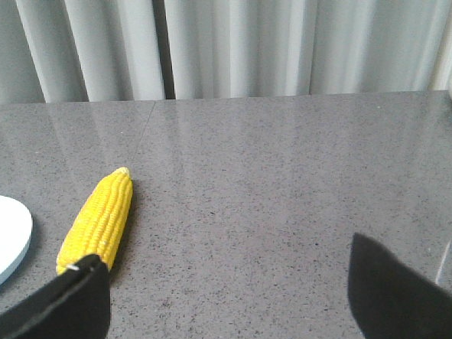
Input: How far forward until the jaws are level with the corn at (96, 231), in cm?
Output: about 22.4 cm
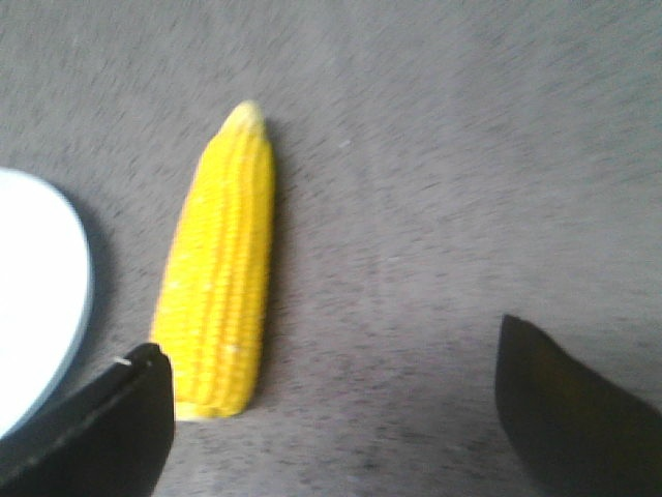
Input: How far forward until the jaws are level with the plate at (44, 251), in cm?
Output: about 18.2 cm
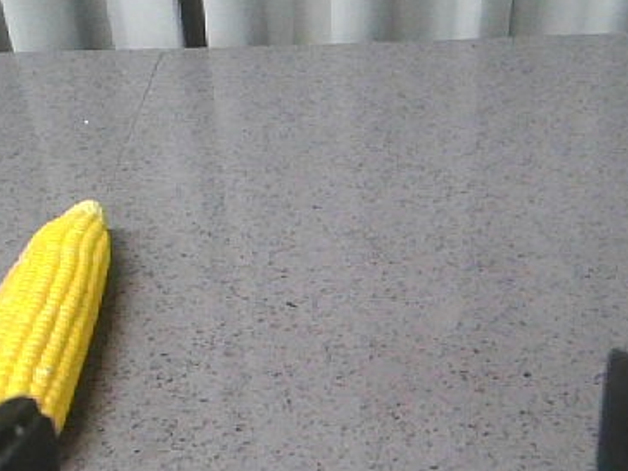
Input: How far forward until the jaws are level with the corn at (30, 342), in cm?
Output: about 22.5 cm
